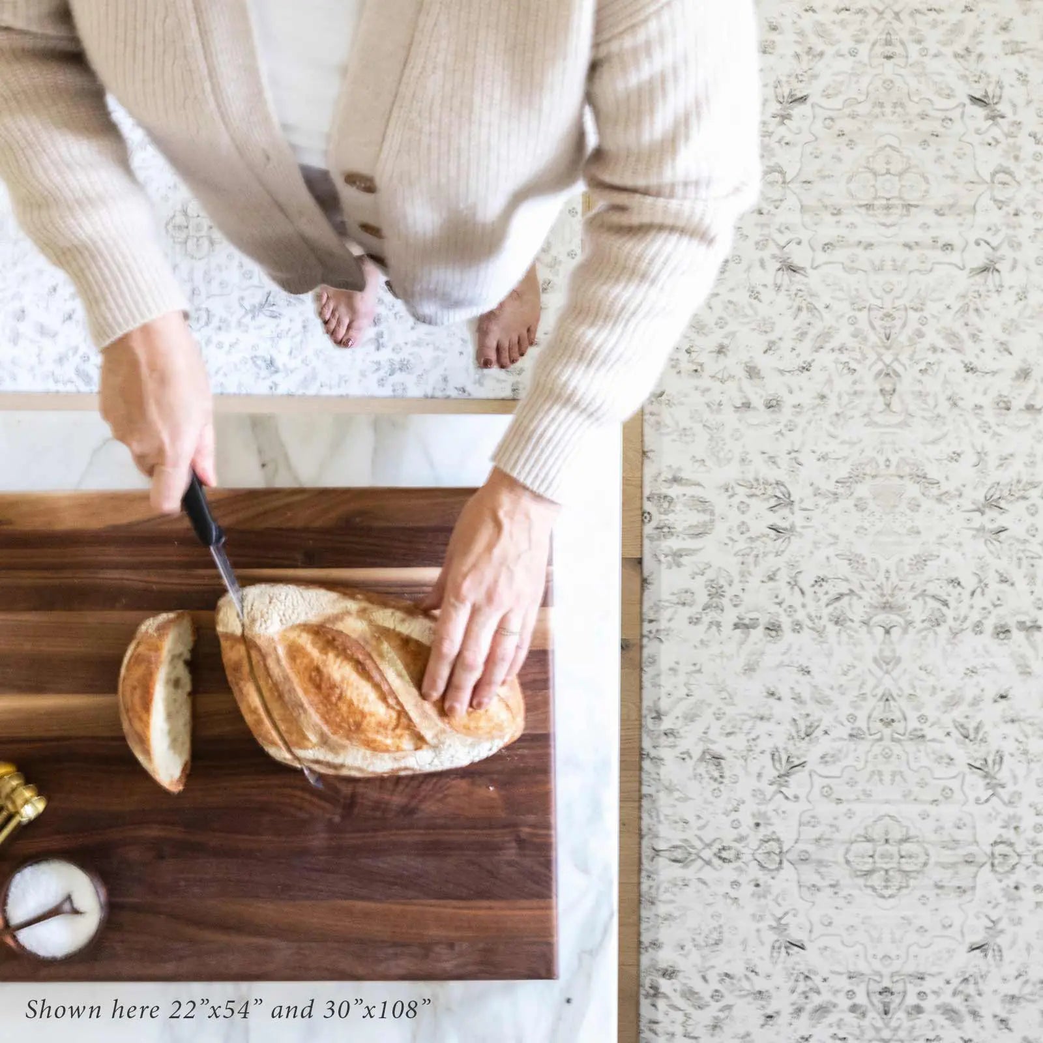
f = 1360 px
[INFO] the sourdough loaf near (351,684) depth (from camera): 103.9 centimeters
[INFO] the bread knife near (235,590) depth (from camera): 106.6 centimeters
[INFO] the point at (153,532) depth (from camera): 112.7 centimeters
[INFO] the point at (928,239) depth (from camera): 145.3 centimeters
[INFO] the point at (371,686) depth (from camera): 103.9 centimeters
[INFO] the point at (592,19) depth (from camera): 78.0 centimeters
